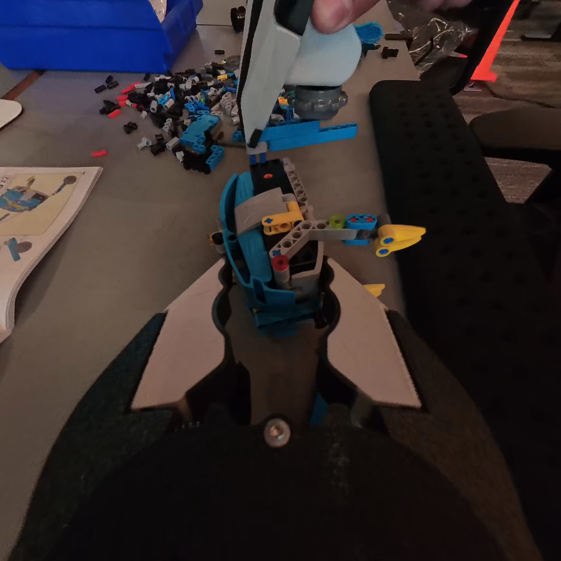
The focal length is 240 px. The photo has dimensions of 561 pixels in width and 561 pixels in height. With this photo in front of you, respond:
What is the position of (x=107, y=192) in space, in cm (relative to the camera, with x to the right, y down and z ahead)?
(-18.0, -9.2, 24.5)

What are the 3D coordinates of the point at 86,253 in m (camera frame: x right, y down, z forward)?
(-0.172, -0.024, 0.209)

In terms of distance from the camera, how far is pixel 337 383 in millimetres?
70

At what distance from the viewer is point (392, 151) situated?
24.9cm

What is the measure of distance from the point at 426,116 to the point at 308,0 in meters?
0.245

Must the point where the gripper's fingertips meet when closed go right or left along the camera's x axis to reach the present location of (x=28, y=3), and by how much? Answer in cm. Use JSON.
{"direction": "left", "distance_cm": 32.2}

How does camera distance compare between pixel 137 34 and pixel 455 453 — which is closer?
pixel 455 453

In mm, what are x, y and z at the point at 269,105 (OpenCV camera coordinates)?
(-6, -100, 135)

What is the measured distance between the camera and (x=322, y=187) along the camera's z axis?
0.813 ft

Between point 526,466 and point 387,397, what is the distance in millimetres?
130

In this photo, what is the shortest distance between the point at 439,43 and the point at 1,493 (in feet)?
4.442

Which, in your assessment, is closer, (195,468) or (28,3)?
(195,468)

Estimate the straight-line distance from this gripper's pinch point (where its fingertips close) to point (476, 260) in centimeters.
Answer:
15.1

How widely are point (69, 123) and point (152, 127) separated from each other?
11.0cm

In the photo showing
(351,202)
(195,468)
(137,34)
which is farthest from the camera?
(137,34)

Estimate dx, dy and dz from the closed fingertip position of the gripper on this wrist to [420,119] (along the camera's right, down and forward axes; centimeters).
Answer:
(16.0, -17.0, 11.6)

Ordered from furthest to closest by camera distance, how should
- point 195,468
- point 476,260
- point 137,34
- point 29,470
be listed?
point 137,34, point 476,260, point 29,470, point 195,468

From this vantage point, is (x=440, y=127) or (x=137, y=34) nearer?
(x=440, y=127)

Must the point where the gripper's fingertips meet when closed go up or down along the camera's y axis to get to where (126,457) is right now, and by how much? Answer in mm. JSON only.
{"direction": "down", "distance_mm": 53}

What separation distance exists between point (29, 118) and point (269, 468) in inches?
19.26

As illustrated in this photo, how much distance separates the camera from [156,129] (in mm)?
299

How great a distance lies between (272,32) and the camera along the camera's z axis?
106mm

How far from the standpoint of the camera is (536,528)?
4.32 inches

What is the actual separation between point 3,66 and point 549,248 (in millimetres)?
801

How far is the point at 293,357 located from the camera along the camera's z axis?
0.547 ft

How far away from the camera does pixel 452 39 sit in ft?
2.680

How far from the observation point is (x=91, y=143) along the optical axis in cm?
28.4
